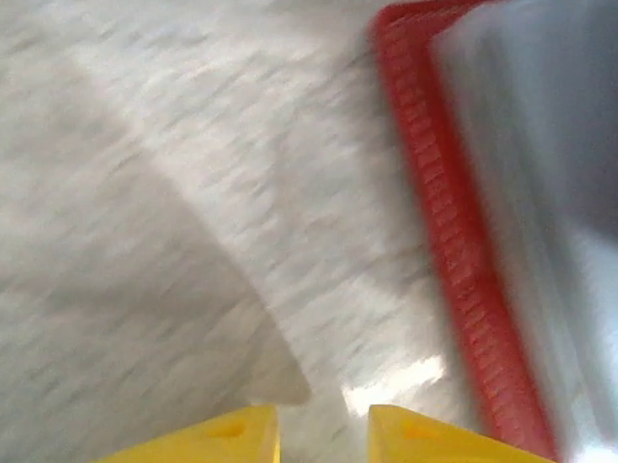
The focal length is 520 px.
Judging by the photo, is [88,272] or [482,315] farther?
[482,315]

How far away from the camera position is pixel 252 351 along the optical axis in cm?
9.5

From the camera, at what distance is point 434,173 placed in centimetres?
10.6

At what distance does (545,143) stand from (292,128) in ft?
0.162

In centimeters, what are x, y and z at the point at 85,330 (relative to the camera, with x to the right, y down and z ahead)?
(-3.7, 1.6, 8.6)

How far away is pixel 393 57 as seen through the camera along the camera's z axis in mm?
104

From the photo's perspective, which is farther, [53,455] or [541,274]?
[541,274]

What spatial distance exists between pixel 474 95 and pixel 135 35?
0.209 feet

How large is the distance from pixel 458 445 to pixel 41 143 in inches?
3.10

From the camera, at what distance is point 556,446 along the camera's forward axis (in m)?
0.112

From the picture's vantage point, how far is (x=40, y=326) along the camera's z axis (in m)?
0.084

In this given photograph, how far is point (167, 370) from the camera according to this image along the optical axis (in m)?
0.090

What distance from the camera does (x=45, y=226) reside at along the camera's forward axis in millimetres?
84

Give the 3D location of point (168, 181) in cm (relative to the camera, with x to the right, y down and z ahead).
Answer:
(-2.4, -0.9, 9.1)

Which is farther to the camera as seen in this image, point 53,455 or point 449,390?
point 449,390

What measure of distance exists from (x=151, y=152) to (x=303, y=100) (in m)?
0.030

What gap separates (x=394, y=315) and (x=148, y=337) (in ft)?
0.155

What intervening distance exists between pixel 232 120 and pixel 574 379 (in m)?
0.087

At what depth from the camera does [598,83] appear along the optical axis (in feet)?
0.348

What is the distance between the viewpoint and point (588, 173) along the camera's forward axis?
0.105 meters

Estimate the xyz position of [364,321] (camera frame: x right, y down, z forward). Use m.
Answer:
(0.011, 0.018, 0.102)
